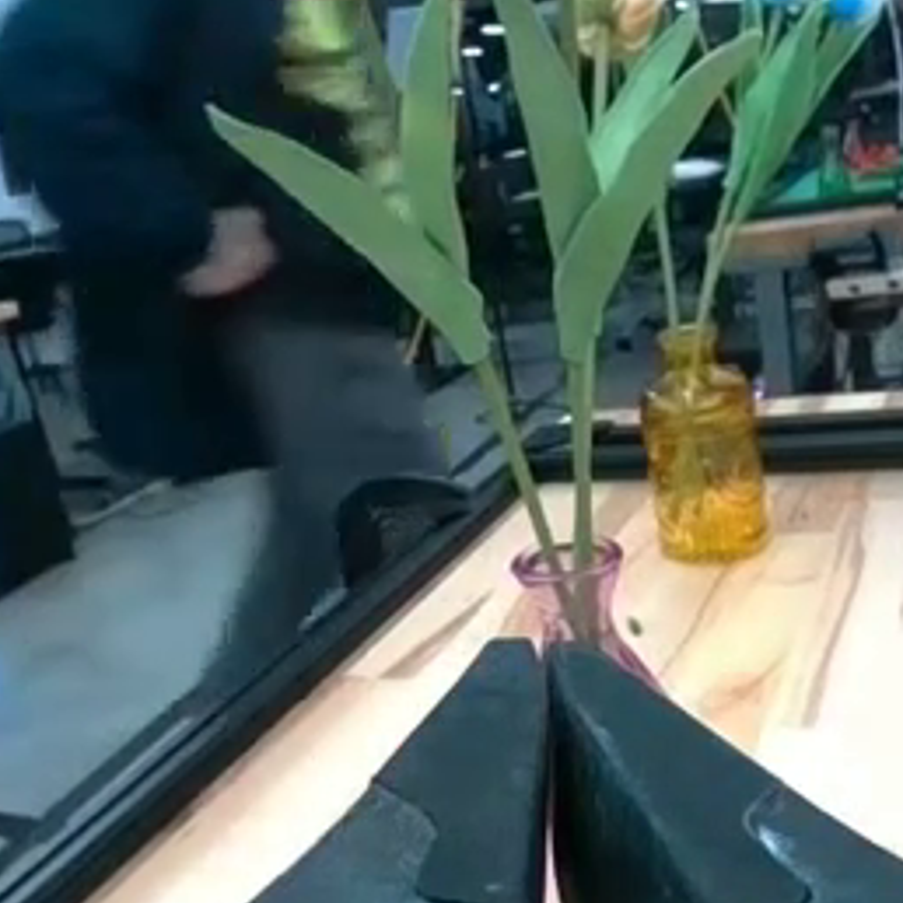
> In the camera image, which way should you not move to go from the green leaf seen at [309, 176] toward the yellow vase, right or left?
left
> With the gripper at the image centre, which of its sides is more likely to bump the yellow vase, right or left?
right
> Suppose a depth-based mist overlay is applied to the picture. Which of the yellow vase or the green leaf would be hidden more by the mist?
the yellow vase
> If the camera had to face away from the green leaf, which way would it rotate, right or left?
right
